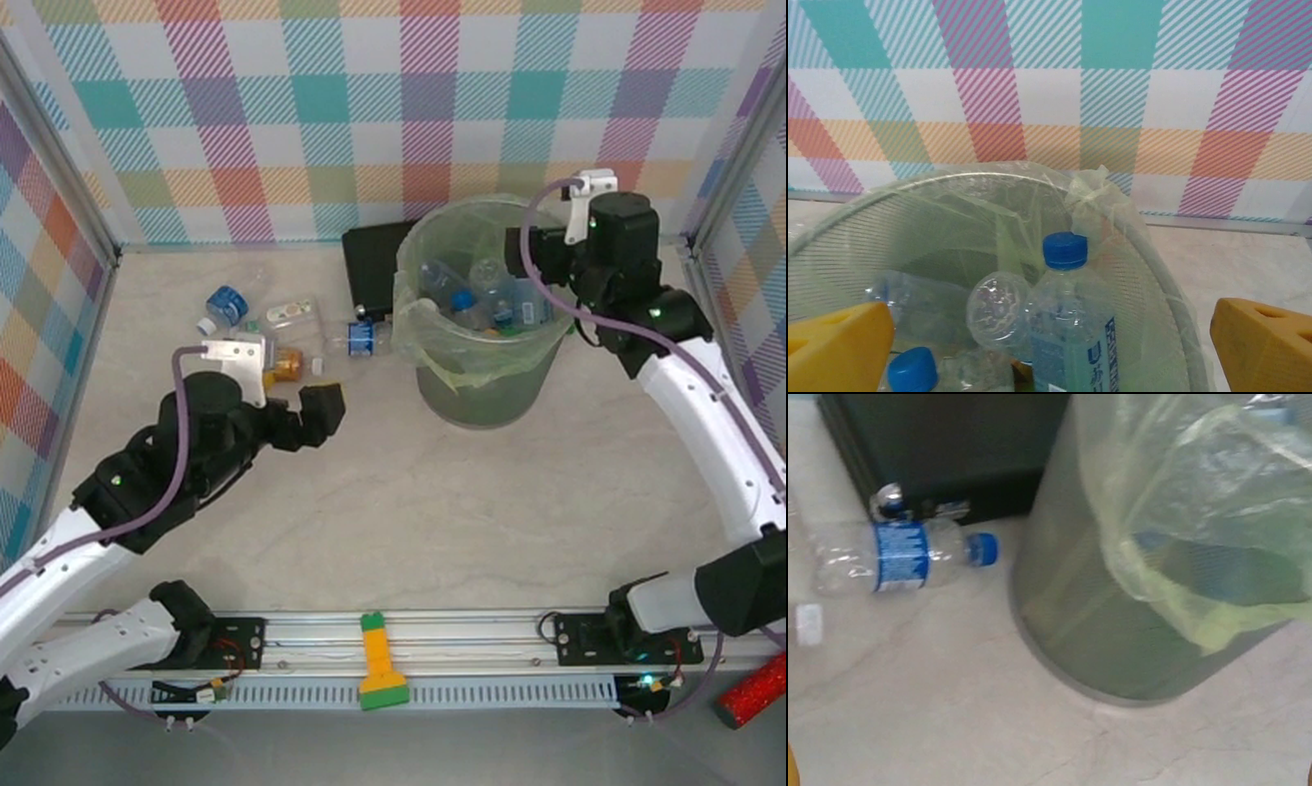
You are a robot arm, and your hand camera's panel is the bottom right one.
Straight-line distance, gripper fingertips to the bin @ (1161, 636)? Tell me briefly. I'd put it at 26.5 centimeters.
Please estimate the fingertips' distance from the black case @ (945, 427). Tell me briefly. It's 44.7 centimeters.
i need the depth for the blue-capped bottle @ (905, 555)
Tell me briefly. 40.5 centimeters or so.
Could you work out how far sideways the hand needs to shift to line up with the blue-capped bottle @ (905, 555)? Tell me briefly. Roughly 11.2 centimeters to the left.
